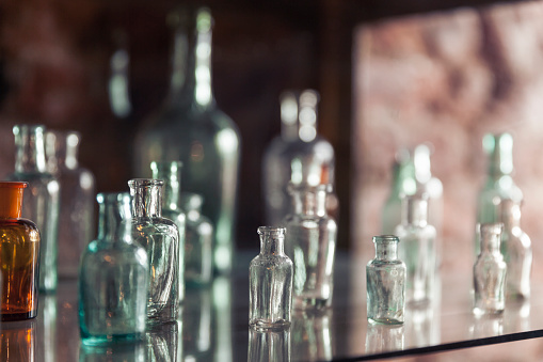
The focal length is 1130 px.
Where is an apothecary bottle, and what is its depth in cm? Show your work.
Location: (197, 132)
Endpoints: (178, 15), (219, 271)
Size in the image = sqrt((219 - 178)**2 + (271 - 15)**2) = 259 px
Physical size ~ 22.5 cm
Distance = focal length * physical size / size in the image = 1130 * 22.5 / 259 = 98.2 cm
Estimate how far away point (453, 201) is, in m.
1.193
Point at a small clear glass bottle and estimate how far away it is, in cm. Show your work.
Location: (40, 198)
Endpoints: (27, 125), (54, 289)
Size in the image = sqrt((54 - 27)**2 + (289 - 125)**2) = 166 px
Physical size ~ 12.5 cm
Distance = focal length * physical size / size in the image = 1130 * 12.5 / 166 = 85.1 cm
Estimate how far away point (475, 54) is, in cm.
116.2
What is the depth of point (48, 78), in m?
1.157
